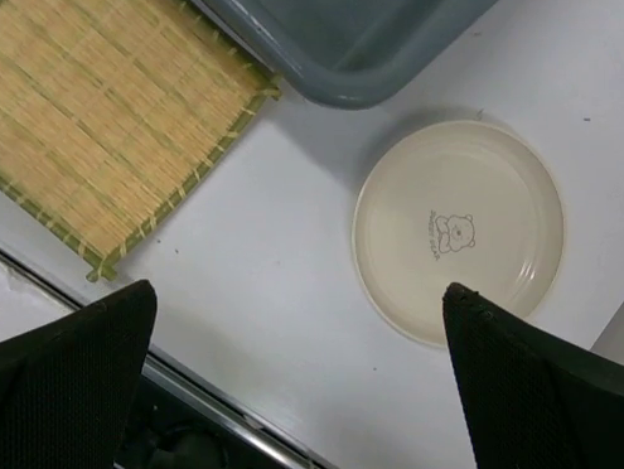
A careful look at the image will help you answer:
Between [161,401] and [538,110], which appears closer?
[161,401]

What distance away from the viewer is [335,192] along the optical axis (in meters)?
0.435

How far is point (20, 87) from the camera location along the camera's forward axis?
392 millimetres

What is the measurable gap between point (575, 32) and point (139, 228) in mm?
433

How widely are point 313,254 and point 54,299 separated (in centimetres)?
21.7

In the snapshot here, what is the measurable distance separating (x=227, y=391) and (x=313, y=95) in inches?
10.81

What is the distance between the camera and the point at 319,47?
42.0 cm

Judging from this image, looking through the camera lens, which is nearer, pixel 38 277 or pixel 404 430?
pixel 38 277

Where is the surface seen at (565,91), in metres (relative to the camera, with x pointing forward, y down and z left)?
(0.457, -0.135, -0.238)

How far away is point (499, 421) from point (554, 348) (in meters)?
0.021

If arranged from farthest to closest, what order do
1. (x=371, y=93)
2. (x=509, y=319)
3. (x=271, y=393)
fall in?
(x=271, y=393), (x=371, y=93), (x=509, y=319)

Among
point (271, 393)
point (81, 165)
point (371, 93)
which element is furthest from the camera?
point (271, 393)

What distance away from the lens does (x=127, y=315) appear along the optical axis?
126 millimetres

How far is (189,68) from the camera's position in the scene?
408 millimetres

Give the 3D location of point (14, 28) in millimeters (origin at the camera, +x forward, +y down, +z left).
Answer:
(389, -164, 236)

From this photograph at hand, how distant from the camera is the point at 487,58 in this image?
444mm

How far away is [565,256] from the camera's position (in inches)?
18.43

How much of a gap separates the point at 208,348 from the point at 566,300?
1.115 feet

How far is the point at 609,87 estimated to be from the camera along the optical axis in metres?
0.464

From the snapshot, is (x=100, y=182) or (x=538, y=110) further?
(x=538, y=110)

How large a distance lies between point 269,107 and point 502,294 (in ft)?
0.896

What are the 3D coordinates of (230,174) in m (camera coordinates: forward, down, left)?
(0.422, -0.051, 0.070)

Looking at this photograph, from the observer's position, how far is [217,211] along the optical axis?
1.389ft
